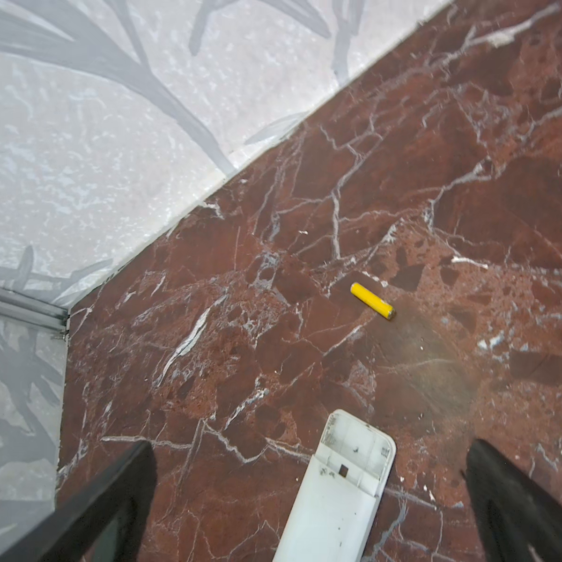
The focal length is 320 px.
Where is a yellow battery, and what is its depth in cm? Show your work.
Location: (360, 291)
Edges: (351, 285), (393, 315)
Size in pixels = sqrt((393 - 351)**2 + (315 - 285)**2) = 52 px
Actual size ~ 4.5 cm
Distance from the camera = focal length * actual size / size in pixels = 320 * 4.5 / 52 = 27.7 cm
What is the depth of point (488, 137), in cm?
29.3
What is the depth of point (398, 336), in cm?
26.1
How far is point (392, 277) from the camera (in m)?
0.283
